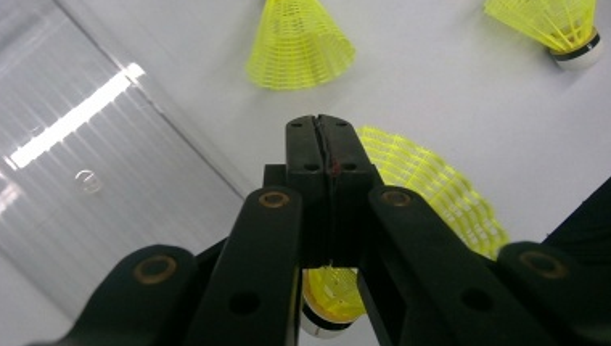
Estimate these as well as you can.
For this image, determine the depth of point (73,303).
About 9.0 in.
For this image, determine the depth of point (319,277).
About 4.3 in.
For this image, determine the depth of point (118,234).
About 9.0 in.
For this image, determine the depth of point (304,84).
About 9.3 in.
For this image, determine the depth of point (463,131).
About 9.9 in.
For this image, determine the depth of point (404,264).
About 2.5 in.
